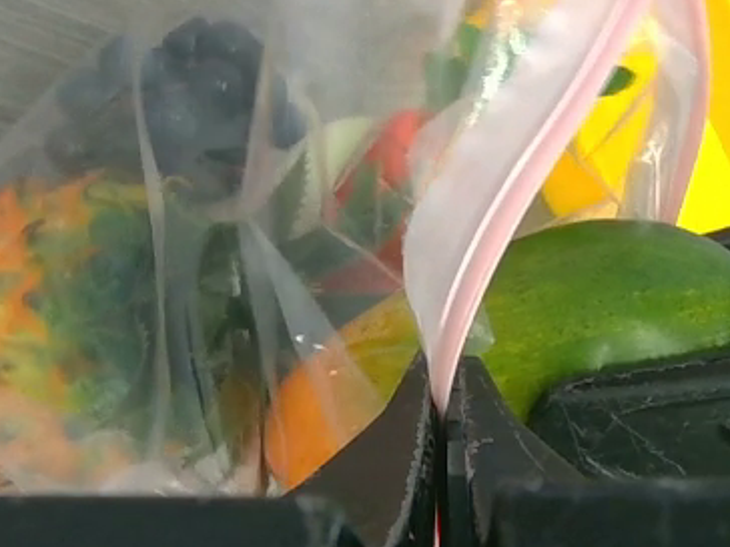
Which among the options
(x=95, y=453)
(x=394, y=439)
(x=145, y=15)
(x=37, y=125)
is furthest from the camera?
(x=145, y=15)

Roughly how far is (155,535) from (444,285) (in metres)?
0.10

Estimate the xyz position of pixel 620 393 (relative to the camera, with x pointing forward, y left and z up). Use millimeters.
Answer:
(137, -46, -22)

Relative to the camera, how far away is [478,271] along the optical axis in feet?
0.43

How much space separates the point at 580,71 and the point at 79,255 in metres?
0.22

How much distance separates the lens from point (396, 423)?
109 millimetres

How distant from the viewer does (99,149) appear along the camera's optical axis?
1.052ft

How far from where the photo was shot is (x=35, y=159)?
0.32 meters

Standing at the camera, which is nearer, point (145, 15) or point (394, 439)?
point (394, 439)

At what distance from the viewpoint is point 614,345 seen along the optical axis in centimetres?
14.5

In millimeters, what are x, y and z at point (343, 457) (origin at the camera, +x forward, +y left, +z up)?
(98, 2, -23)

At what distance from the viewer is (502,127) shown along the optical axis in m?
0.14

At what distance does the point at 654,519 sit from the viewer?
0.105ft

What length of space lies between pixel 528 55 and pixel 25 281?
0.22m

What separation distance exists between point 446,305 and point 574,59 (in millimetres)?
49

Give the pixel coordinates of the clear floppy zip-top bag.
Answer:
(223, 193)

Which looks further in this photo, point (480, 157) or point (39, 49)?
point (39, 49)

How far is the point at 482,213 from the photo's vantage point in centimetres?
13.5
